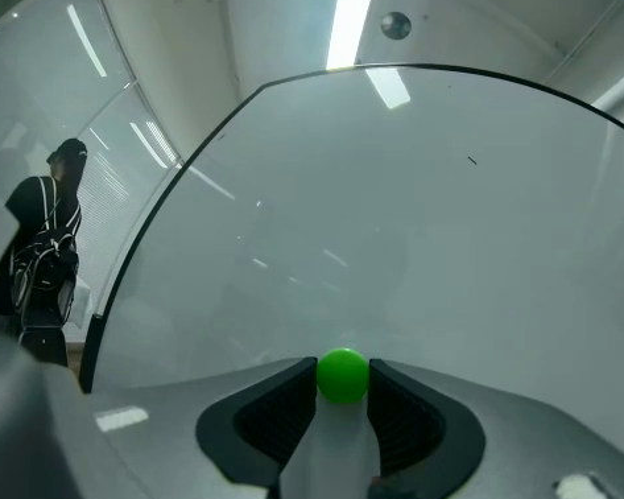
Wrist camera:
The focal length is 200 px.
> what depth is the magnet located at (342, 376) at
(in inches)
I'd estimate 3.8 in.
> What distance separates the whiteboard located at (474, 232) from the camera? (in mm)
Around 104 mm.
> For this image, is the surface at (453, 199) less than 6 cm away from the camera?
nope
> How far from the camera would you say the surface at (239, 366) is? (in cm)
12.5 cm from the camera.
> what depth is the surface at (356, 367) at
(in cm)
Its depth is about 9.7 cm.
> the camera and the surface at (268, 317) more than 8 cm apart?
yep
